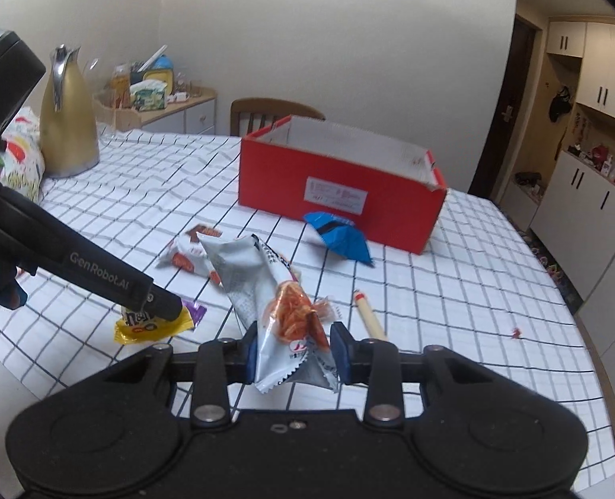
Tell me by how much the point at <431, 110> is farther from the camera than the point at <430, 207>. 30.1 inches
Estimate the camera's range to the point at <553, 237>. 68.7 inches
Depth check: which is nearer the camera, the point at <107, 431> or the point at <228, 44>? the point at <107, 431>
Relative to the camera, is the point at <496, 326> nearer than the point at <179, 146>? yes
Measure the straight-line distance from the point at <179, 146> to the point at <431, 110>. 40.7 inches
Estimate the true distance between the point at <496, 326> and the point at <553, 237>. 88.7 inches
